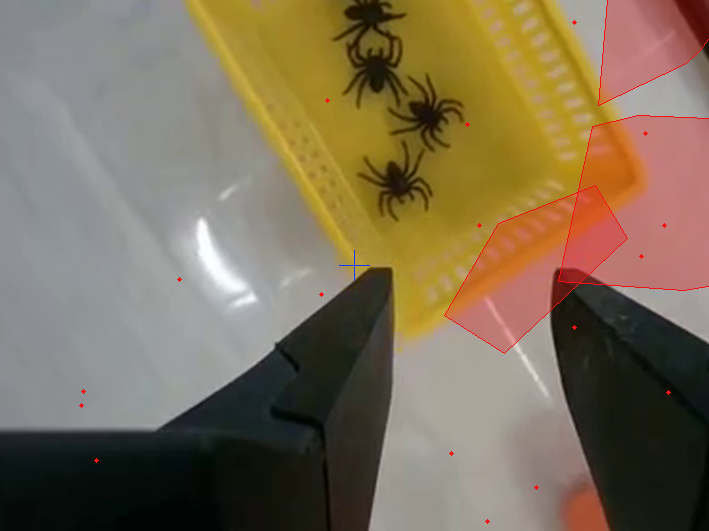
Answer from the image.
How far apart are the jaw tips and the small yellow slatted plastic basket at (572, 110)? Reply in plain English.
It's 15.7 cm.
